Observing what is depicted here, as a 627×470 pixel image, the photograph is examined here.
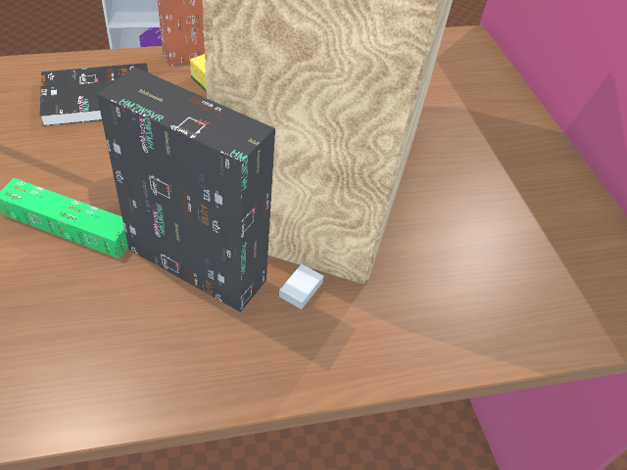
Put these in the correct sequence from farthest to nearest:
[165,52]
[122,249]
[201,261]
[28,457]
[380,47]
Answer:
[165,52], [122,249], [201,261], [28,457], [380,47]

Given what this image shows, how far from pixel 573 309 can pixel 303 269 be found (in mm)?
369

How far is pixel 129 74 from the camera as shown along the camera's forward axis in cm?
68.4

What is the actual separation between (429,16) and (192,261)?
41.3 centimetres

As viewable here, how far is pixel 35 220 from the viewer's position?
33.61 inches

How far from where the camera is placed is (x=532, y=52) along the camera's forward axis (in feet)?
3.870

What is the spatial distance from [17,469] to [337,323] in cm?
41.2

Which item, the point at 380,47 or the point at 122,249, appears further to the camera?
the point at 122,249

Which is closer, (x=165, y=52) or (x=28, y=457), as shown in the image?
(x=28, y=457)

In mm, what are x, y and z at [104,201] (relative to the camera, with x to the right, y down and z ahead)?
(-313, -51, 913)

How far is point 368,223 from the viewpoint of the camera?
769mm

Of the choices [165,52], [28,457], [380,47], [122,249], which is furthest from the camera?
[165,52]

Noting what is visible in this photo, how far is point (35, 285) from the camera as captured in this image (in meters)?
0.803

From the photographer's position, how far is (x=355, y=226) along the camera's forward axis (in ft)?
2.560

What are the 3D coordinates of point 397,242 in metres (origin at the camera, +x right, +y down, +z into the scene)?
(0.121, 0.011, 0.913)

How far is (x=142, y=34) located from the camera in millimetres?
2461

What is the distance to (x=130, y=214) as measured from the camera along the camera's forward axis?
790mm

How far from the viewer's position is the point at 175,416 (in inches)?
27.78

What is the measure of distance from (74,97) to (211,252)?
1.559 feet

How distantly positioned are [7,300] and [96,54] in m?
0.568

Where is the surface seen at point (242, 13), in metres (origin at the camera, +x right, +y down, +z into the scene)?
(-0.070, -0.219, 0.610)

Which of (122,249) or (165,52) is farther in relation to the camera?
(165,52)

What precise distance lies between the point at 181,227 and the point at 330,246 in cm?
19.9
